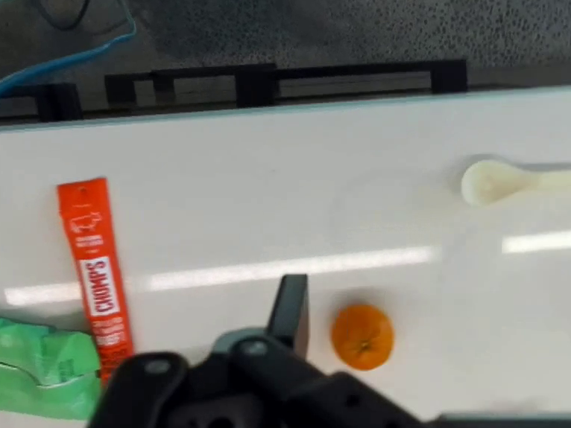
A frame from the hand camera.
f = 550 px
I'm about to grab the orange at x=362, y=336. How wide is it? 0.053 metres.
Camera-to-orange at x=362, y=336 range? 0.439 metres.
